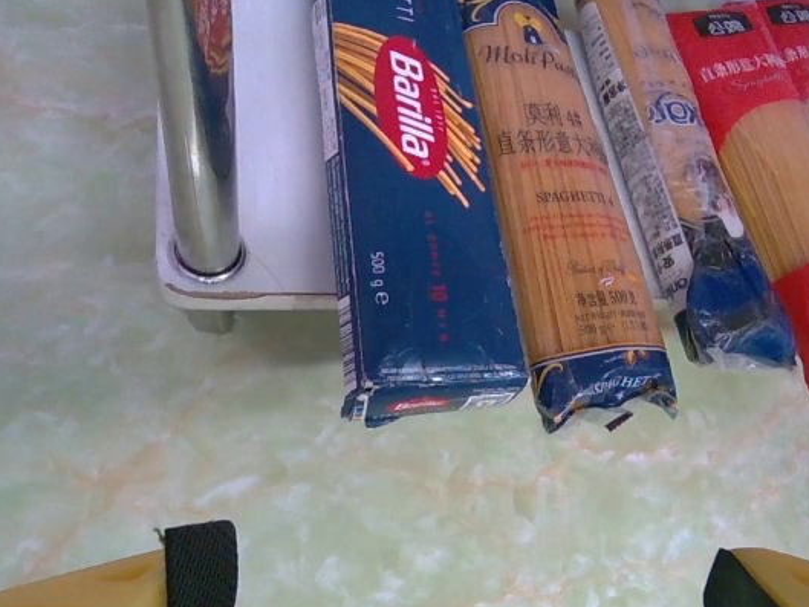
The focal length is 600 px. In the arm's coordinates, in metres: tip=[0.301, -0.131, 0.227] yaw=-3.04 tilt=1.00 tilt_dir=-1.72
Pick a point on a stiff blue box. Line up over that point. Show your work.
Stiff blue box: pixel (418, 214)
Going straight down, the gripper lands at: (305, 597)
Gap right in the image ≈ 0.015 m
Gap up in the image ≈ 0.144 m
Image right, in the arm's axes = (cos(yaw), sin(yaw)) = (cos(-3.04), sin(-3.04)) = (-0.995, -0.101)
Image up, in the arm's axes = (-sin(yaw), cos(yaw)) = (0.101, -0.995)
Move = gap right · image right + gap up · image up = 0.015 · (-0.995, -0.101) + 0.144 · (0.101, -0.995) = (0.000, -0.145) m
Target = tip + move = (0.301, -0.131) + (0.000, -0.145) = (0.301, -0.276) m
Length of the move = √(0.000² + (-0.145)²) = 0.145 m
Lined up already (within 0.02 m)? 0.145 ≥ 0.02, so no
